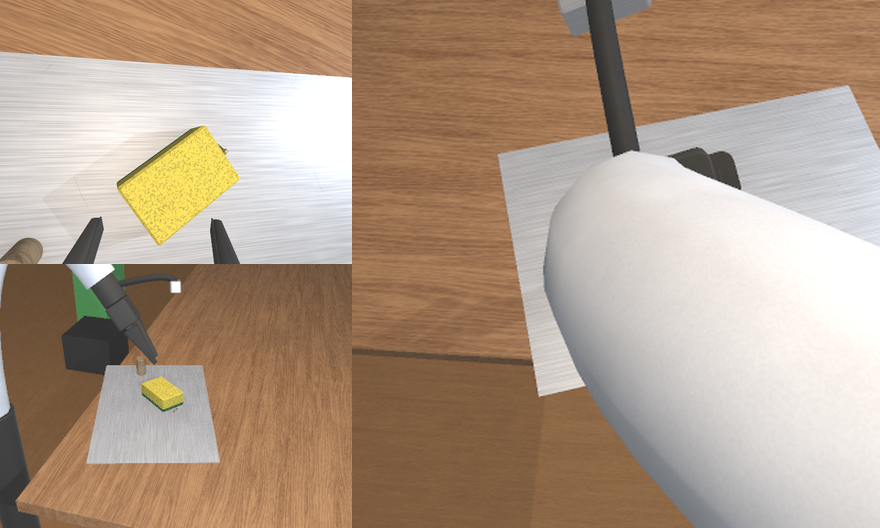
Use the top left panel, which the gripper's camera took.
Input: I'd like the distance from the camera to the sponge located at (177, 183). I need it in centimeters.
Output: 20 centimeters
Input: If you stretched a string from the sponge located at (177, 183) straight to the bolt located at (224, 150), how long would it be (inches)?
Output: 3 inches
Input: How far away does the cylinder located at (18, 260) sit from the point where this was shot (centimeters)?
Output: 17 centimeters
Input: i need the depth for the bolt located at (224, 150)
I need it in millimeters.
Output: 247 millimeters
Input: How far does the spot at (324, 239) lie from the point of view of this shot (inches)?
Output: 11 inches
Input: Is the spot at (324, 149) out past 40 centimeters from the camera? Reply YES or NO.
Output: NO
